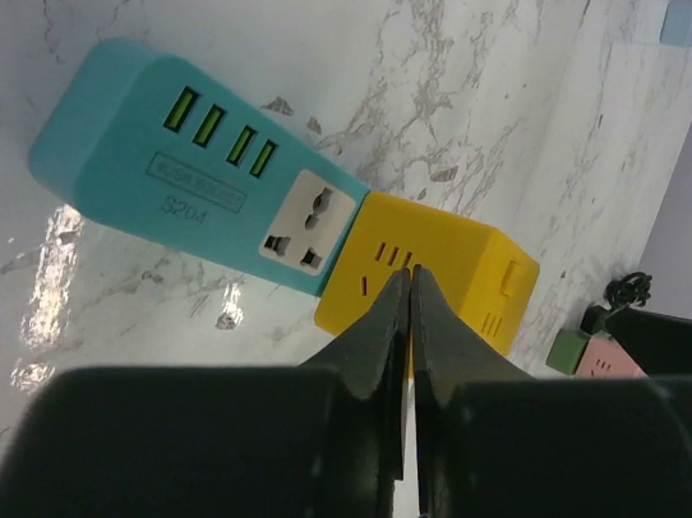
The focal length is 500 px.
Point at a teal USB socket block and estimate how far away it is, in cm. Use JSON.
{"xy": [147, 144], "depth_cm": 13.0}
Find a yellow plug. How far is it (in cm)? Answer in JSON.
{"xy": [485, 274], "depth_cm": 17.4}
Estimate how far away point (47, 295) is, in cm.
15.2
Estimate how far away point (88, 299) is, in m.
0.161
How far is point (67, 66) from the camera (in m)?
0.137
